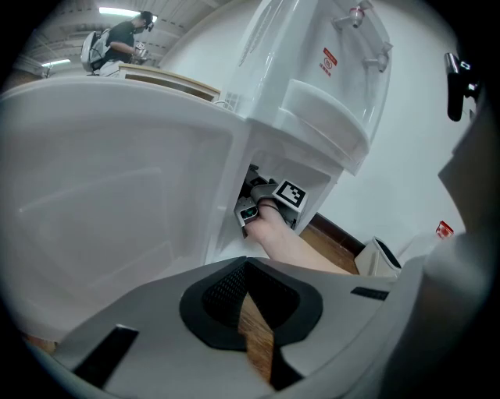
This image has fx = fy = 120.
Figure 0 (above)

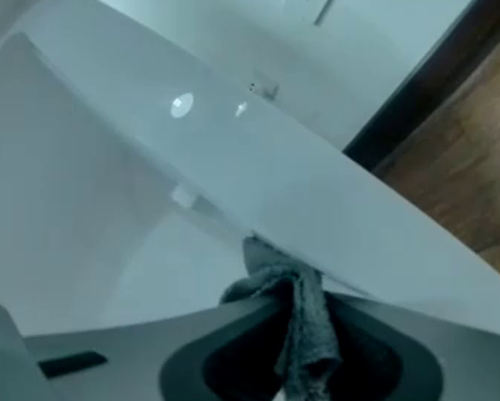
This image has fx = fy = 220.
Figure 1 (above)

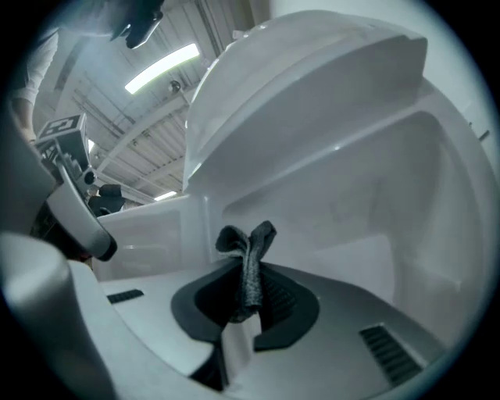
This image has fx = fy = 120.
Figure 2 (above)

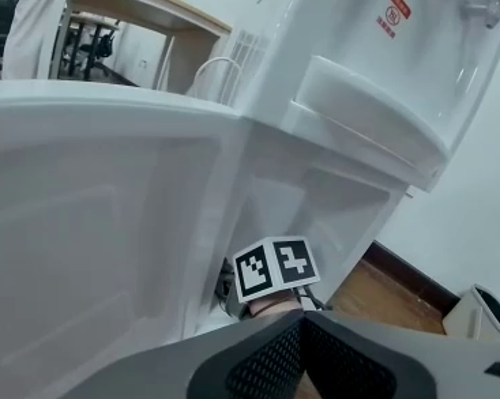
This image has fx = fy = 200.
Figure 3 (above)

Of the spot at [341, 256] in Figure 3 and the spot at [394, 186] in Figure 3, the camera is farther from the spot at [341, 256] in Figure 3.
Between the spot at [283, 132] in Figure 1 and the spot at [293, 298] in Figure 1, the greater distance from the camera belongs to the spot at [293, 298] in Figure 1.
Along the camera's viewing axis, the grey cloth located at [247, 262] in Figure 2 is 9.4 centimetres out.
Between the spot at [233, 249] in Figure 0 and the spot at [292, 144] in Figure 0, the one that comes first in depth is the spot at [292, 144] in Figure 0.
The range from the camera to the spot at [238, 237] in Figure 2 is 11.1 centimetres.
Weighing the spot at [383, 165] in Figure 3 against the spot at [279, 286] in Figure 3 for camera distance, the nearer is the spot at [383, 165] in Figure 3.
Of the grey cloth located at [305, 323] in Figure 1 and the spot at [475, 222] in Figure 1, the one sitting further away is the spot at [475, 222] in Figure 1.
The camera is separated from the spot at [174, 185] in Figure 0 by 11.0 centimetres.
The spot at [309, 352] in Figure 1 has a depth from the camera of 8.3 centimetres.
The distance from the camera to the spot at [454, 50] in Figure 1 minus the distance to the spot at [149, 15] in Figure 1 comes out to -31.8 centimetres.
